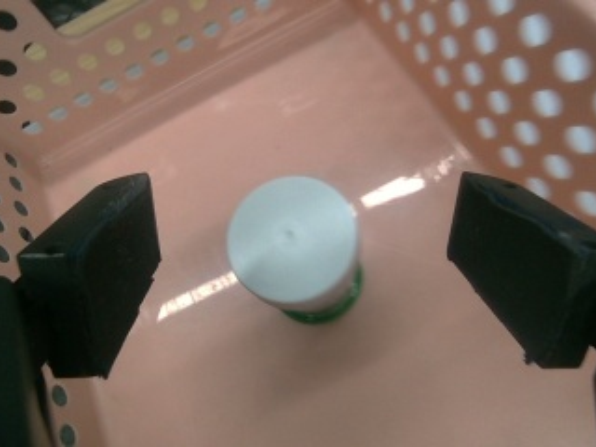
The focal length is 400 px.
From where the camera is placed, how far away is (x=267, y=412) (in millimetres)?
157

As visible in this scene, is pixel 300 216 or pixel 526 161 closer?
pixel 300 216

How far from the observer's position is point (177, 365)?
168 mm

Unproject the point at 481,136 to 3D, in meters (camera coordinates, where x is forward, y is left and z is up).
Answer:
(0.167, -0.075, 0.035)

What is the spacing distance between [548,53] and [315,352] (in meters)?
0.128

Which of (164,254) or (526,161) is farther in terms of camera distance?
(164,254)

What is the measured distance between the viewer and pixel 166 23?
0.189 meters

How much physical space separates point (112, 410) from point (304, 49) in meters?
0.197

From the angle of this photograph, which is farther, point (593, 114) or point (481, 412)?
point (481, 412)

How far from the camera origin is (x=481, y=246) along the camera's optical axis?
9.6 centimetres

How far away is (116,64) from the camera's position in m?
0.194

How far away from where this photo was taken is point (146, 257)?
97mm

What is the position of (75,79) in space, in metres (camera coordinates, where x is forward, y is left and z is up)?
(0.190, 0.108, 0.070)

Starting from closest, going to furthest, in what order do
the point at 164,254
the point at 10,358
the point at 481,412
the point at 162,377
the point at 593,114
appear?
the point at 10,358
the point at 593,114
the point at 481,412
the point at 162,377
the point at 164,254

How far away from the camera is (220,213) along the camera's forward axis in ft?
0.624

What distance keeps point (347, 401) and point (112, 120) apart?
0.602 ft

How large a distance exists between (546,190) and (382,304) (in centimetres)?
7.2

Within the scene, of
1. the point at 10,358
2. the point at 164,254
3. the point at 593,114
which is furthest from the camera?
the point at 164,254

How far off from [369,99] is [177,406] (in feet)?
0.539

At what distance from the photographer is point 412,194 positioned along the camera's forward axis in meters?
0.179

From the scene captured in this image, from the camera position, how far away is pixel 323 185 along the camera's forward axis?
0.125 m

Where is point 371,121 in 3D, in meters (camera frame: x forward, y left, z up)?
(0.195, -0.035, 0.049)

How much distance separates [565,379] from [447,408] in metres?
0.042
